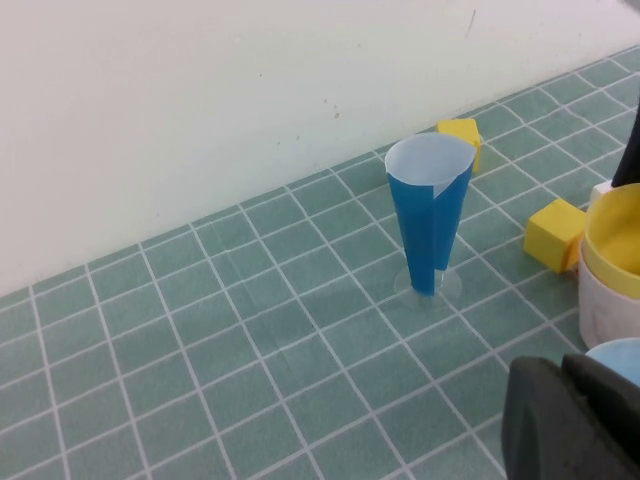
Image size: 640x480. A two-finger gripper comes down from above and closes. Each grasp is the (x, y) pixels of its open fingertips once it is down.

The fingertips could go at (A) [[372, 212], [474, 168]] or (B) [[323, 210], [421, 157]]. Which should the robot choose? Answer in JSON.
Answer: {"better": "A", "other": "slips"}

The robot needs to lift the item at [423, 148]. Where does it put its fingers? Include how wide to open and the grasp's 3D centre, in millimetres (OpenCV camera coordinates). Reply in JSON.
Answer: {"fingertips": [[370, 194], [490, 192]], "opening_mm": 79, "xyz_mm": [73, -36, 413]}

